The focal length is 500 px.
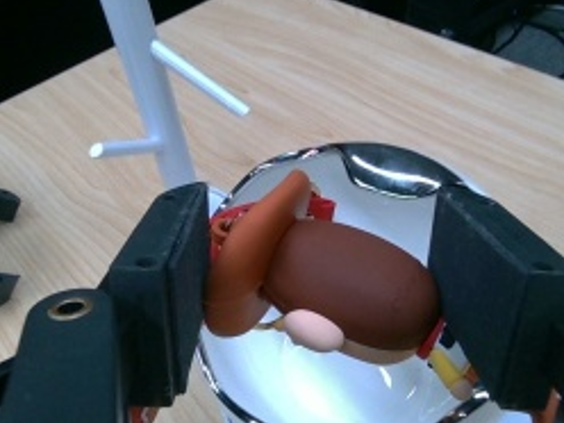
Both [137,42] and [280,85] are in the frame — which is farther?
[280,85]

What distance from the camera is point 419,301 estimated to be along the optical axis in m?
0.093

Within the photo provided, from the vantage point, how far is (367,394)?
23.4 cm

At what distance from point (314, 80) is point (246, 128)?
0.083 metres

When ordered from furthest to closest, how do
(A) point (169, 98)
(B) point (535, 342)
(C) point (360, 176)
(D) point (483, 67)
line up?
(D) point (483, 67)
(A) point (169, 98)
(C) point (360, 176)
(B) point (535, 342)

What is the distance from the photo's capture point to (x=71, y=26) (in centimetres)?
80.1

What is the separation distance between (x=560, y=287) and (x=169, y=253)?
0.057 metres

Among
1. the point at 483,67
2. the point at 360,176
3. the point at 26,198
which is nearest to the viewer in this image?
the point at 360,176

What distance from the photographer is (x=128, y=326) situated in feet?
0.233

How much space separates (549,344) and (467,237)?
22 millimetres

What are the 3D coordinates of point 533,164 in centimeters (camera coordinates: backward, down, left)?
(-34.1, -3.2, -17.4)

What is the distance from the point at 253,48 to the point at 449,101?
19.6 centimetres

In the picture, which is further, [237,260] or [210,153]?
[210,153]

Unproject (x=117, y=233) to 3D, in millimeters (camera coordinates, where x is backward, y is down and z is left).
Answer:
(-336, 15, 112)

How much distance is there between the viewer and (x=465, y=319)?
0.087m

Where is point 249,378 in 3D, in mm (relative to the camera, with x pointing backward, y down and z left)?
(-203, 69, 14)

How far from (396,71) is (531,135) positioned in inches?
5.01

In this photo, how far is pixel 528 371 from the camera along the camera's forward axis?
75mm

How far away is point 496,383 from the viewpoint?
0.077 metres

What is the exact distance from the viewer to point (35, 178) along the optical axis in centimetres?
38.2

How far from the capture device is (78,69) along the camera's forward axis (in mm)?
486

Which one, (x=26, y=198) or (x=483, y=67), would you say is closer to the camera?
(x=26, y=198)
